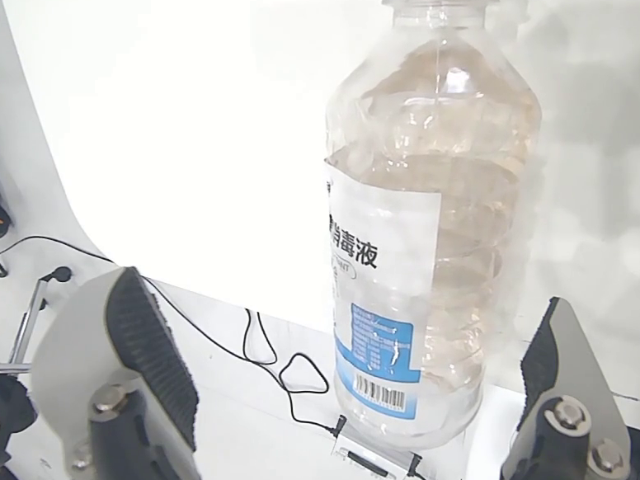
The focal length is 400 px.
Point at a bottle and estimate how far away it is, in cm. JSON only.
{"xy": [430, 131], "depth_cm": 9.6}
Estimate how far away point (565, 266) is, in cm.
16.1
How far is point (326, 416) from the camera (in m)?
1.29
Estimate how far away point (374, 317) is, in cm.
12.2
